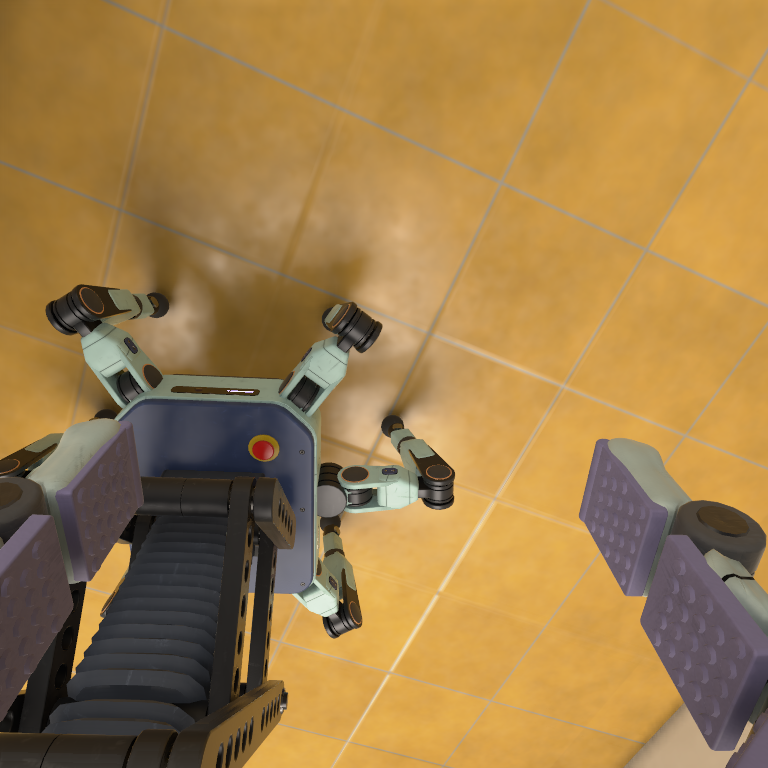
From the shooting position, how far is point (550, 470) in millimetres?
1265

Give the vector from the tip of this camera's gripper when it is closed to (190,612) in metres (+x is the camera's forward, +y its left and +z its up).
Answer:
(0.543, 0.223, -0.249)

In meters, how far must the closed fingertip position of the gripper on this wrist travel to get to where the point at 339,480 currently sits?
0.842

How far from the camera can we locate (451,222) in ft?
3.405

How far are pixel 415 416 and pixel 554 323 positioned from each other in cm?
33.3

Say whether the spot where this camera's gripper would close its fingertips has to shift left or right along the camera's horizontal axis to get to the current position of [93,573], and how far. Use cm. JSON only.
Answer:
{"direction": "left", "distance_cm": 5.4}

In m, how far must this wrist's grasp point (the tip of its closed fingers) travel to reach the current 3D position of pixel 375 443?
1.095

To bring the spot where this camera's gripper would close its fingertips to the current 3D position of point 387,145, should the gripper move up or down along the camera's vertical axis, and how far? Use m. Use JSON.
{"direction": "up", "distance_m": 0.424}

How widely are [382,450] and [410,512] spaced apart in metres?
0.175

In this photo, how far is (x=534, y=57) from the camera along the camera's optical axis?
93.1cm

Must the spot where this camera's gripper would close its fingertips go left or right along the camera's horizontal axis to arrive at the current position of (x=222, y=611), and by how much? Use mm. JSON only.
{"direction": "left", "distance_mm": 167}

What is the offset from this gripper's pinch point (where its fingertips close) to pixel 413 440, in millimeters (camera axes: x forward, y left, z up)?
(939, -59, -85)

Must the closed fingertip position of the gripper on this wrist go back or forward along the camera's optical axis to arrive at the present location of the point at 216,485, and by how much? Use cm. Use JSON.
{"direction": "forward", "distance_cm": 52.0}

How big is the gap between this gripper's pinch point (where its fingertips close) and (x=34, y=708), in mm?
639

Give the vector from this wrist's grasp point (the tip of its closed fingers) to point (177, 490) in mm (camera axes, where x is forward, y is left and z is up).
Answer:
(513, 228, -100)

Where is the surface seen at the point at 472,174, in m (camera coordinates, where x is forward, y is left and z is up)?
(1.004, -0.153, 0.363)

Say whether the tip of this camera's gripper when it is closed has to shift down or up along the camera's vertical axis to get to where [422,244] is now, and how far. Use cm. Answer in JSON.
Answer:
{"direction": "up", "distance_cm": 27.4}

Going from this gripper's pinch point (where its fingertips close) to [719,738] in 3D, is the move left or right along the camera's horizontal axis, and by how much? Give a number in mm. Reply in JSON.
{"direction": "right", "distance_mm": 56}

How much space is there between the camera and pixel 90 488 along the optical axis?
0.372 ft

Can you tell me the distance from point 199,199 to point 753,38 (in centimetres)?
94.5
